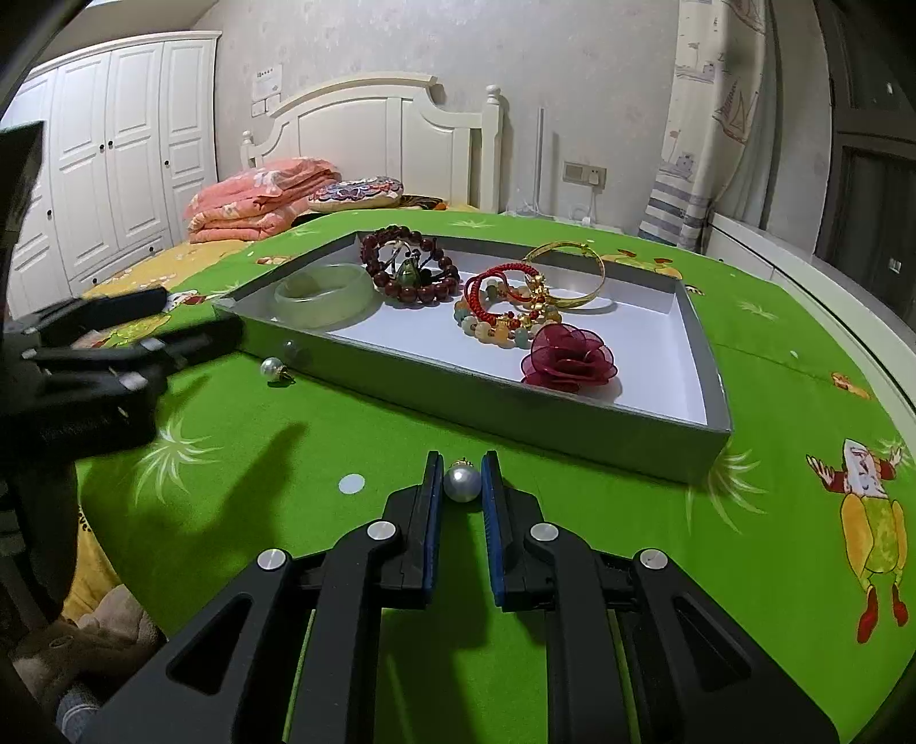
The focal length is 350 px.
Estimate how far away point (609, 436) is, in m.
0.12
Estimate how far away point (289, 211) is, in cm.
121.8
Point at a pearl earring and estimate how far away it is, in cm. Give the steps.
Position in the image: (462, 484)
Edge pixels: (462, 460), (462, 503)
Apparent span = 503 − 460 = 43 px
Real span ≈ 1.5 cm
Depth = focal length × real span / apparent span = 350 × 1.5 / 43 = 12.2 cm
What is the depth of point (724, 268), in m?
0.39
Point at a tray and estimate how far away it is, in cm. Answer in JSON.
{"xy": [702, 344], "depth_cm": 15.7}
